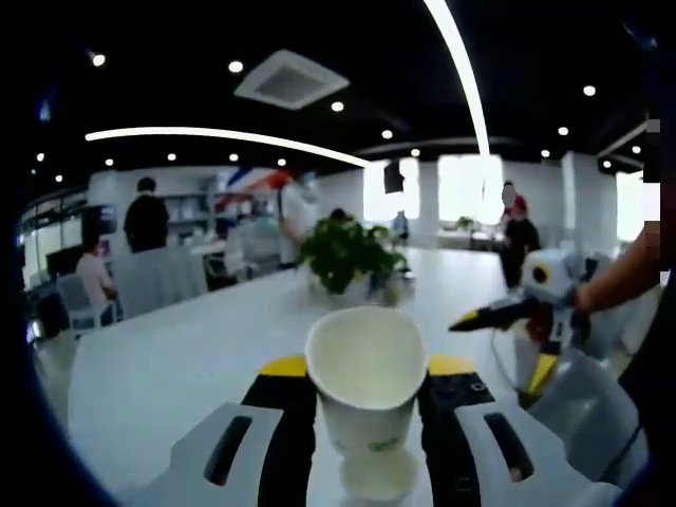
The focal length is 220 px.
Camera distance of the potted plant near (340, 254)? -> I'd say 68.8 cm.
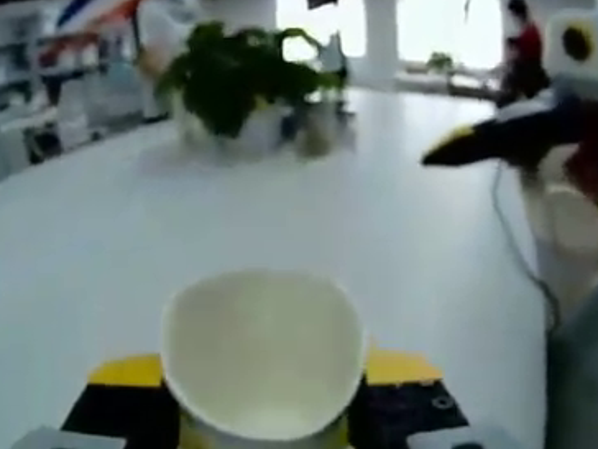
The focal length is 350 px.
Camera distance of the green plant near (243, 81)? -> I'd say 62.9 cm.
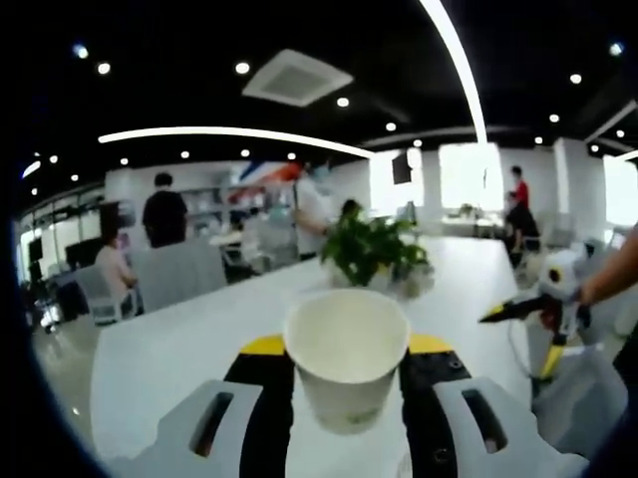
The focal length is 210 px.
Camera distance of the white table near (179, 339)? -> I'd say 48.1 cm.
